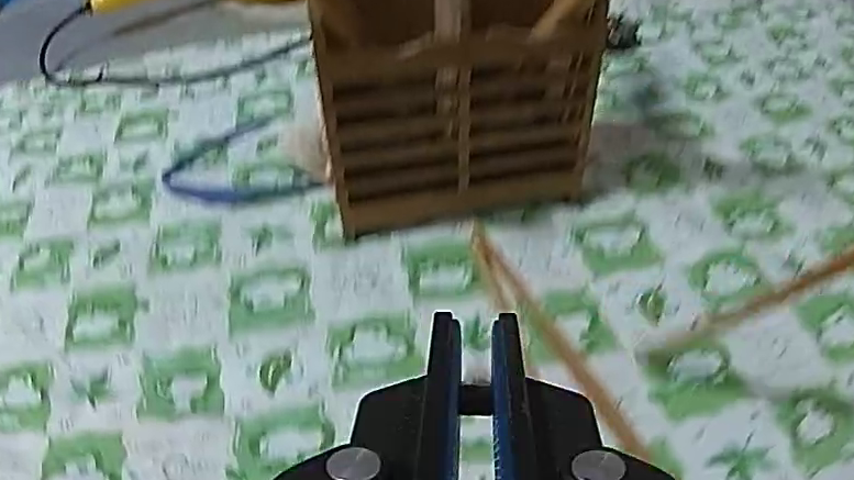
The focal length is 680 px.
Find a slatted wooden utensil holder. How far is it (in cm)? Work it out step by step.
Pixel: (451, 118)
Opposite edges: (315, 54), (605, 4)
Apparent span = √((605 - 315)² + (54 - 4)²) = 294 px
Physical span ≈ 14.3 cm
Distance from the camera = focal length · physical span / apparent span = 680 · 14.3 / 294 = 33.1 cm
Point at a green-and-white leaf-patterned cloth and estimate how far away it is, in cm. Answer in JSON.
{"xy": [85, 341], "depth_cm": 29.8}
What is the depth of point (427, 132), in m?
0.343
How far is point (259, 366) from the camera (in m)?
0.297
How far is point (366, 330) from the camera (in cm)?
31.8
